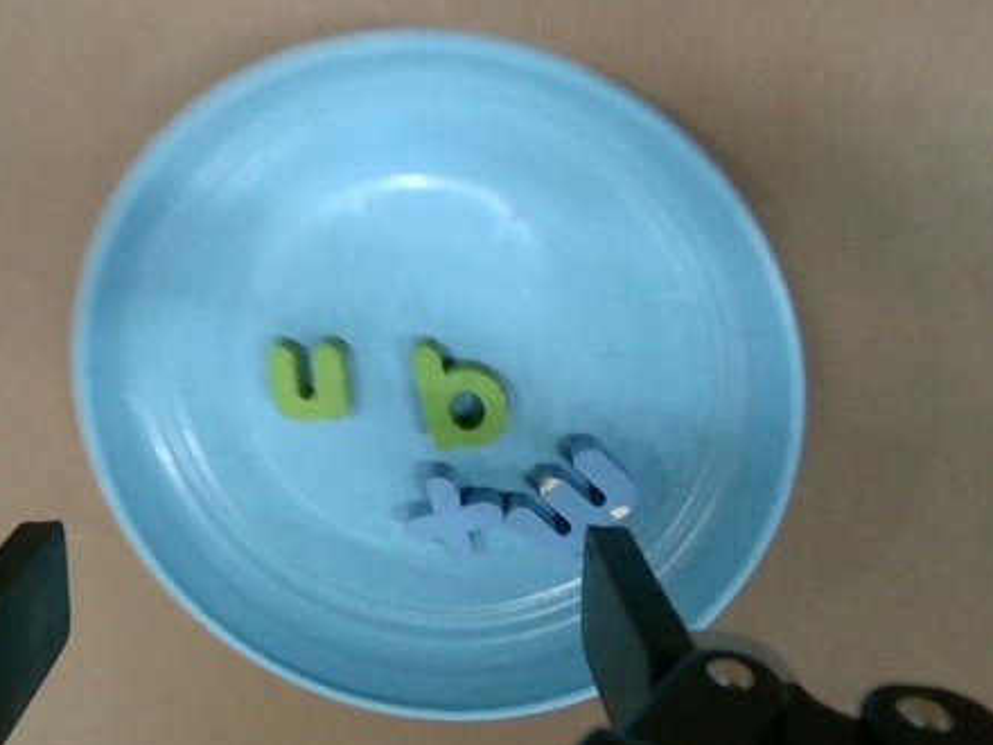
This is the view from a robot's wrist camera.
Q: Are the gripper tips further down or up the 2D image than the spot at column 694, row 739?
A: Up.
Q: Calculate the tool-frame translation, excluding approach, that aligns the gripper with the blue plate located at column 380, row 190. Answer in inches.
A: right 0.4, then up 2.8
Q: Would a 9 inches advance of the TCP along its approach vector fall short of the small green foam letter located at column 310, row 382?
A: No.
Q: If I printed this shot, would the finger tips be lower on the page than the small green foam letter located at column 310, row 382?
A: Yes.
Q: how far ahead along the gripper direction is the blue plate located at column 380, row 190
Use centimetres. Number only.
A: 8.5
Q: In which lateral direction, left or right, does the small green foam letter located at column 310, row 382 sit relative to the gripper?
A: left
